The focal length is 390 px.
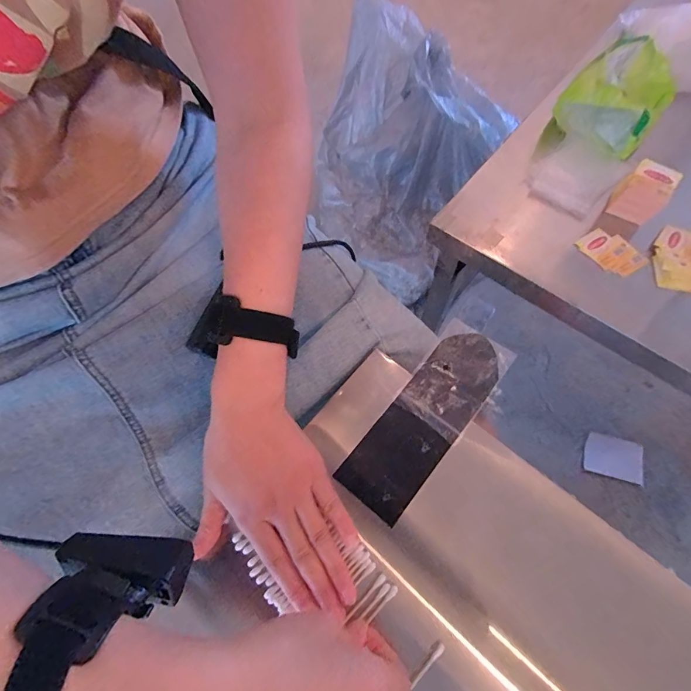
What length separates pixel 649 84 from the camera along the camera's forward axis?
0.466m

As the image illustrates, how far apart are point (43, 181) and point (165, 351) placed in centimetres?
14.6

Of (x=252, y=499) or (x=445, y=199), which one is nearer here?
(x=252, y=499)

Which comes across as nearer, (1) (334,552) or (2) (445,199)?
(1) (334,552)

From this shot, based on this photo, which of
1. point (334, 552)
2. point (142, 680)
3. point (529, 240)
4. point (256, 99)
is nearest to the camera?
point (142, 680)

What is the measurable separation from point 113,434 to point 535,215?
1.594ft

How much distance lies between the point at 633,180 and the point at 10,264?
577 mm

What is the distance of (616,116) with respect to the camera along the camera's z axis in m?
0.438

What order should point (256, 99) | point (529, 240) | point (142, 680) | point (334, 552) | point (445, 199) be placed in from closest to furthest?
point (142, 680) → point (256, 99) → point (334, 552) → point (529, 240) → point (445, 199)

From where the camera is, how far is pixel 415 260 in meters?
0.905

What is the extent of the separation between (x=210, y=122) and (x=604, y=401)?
2.985 ft

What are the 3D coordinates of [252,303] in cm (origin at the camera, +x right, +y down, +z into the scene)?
(-6.6, -3.0, 27.7)

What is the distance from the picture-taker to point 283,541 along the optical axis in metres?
0.288

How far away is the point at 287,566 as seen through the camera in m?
0.284

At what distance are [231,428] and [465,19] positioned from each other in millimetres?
2058

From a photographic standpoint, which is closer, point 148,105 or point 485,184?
point 148,105

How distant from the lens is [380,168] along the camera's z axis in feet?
2.852

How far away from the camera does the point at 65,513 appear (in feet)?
1.028

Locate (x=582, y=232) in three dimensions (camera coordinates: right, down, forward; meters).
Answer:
(0.268, -0.127, 0.440)

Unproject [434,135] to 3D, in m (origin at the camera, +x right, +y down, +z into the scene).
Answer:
(0.194, -0.457, 0.847)

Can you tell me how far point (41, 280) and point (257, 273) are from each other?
175 mm

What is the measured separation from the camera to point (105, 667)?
16.7 cm

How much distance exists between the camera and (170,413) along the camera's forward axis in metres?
0.343
